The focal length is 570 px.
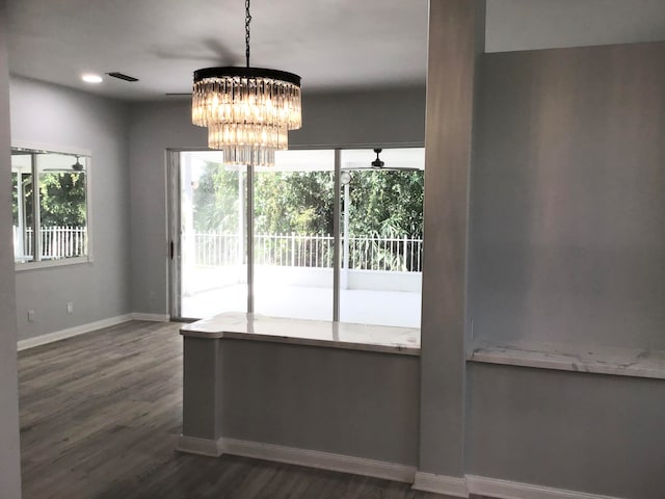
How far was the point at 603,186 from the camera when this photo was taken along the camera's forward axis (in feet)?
9.55

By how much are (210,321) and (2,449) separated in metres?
1.40

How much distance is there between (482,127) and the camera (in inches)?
121

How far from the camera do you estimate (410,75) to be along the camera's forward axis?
521 cm

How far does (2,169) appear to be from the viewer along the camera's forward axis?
221 cm

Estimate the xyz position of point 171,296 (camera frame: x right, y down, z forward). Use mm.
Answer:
(-2009, 592, 7078)

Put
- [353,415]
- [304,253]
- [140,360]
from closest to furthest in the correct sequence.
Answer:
[353,415] < [140,360] < [304,253]

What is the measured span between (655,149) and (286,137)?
1951 millimetres

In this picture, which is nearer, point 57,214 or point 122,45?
point 122,45

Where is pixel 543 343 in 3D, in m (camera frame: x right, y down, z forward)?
(1.13, 0.50, 3.03)

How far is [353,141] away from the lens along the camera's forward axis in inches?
242

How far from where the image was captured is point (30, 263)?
5.64 m

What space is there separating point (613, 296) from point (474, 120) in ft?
3.84

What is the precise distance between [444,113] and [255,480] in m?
2.13

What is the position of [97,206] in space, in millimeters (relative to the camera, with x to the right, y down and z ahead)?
(-2706, -496, 6504)

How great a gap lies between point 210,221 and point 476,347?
467cm

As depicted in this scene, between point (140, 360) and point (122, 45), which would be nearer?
point (122, 45)

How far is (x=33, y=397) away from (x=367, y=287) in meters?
3.47

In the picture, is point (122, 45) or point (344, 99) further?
point (344, 99)

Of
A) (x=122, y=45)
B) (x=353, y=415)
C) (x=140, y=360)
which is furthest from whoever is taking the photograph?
(x=140, y=360)

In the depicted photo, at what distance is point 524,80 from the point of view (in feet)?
9.80

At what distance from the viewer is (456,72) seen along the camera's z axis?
273 cm

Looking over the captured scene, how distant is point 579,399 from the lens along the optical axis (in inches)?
107
